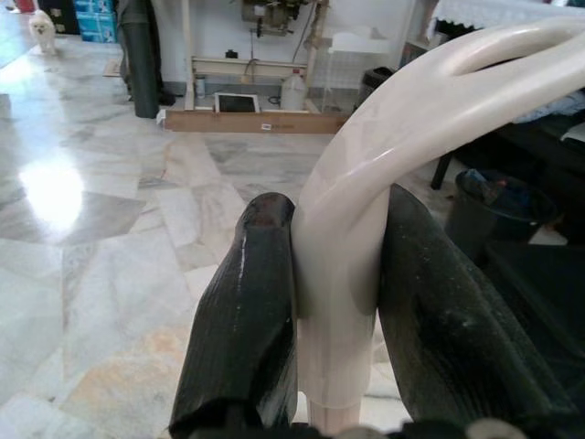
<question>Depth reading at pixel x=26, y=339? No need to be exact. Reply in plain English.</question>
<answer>The distance between the camera and pixel x=26, y=339 comes out to 83 cm.</answer>
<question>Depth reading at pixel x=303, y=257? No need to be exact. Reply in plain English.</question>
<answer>The distance between the camera and pixel x=303, y=257 comes out to 7 cm.</answer>
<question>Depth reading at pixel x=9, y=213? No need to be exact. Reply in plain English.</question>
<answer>The distance between the camera and pixel x=9, y=213 comes out to 118 cm.</answer>
